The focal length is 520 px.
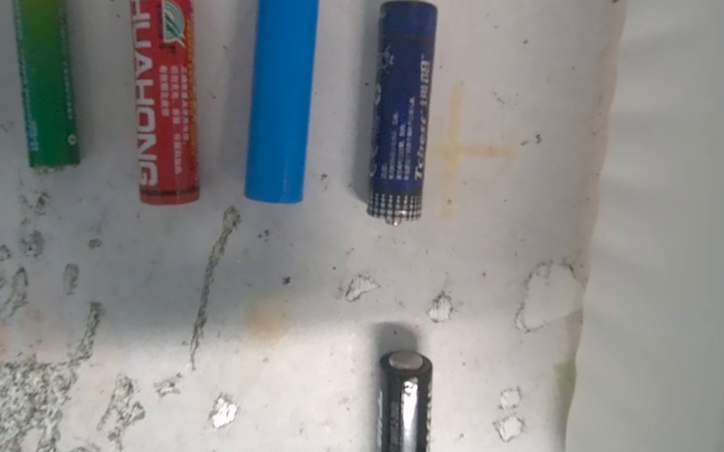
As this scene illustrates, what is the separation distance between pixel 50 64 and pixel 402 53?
0.251ft

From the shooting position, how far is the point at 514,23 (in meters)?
0.129

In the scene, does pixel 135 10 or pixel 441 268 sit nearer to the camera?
pixel 135 10

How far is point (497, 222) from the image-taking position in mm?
140

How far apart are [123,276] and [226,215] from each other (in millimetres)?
29

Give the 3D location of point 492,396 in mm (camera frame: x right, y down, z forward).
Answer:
(36, 44, 151)

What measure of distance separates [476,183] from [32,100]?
0.105 metres

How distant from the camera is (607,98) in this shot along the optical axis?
0.138 m

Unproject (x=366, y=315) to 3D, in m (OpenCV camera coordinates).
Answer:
(0.001, 0.022, 0.140)

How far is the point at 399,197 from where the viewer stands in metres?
0.122

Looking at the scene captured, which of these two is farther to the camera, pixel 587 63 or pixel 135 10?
pixel 587 63

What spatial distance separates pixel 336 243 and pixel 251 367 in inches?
1.47

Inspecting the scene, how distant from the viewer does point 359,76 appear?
0.126m

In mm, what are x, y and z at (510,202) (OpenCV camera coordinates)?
(39, -6, 139)

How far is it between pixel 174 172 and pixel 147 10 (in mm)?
32

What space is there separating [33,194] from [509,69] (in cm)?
12.0

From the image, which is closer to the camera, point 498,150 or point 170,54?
point 170,54

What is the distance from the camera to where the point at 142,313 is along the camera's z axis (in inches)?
5.21

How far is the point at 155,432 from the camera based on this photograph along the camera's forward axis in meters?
0.140

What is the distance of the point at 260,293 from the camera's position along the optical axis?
0.135 meters

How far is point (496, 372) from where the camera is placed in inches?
5.89
